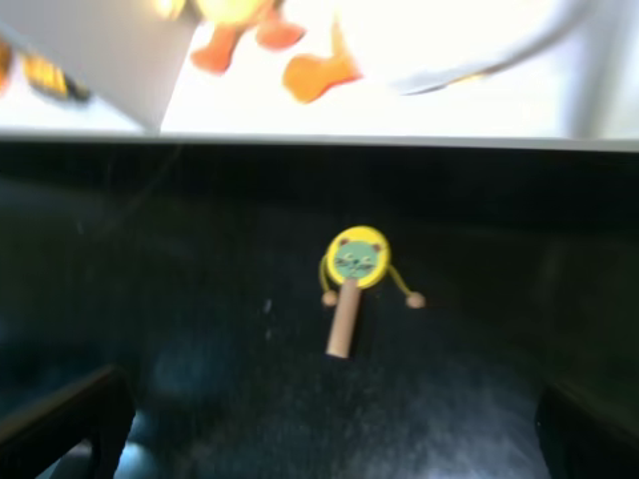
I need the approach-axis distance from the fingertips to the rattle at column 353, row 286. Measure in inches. 7.9 in.
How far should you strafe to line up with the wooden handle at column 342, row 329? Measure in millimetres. 11 mm left.
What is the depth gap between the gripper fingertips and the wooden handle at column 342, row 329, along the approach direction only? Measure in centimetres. 17.5 cm.
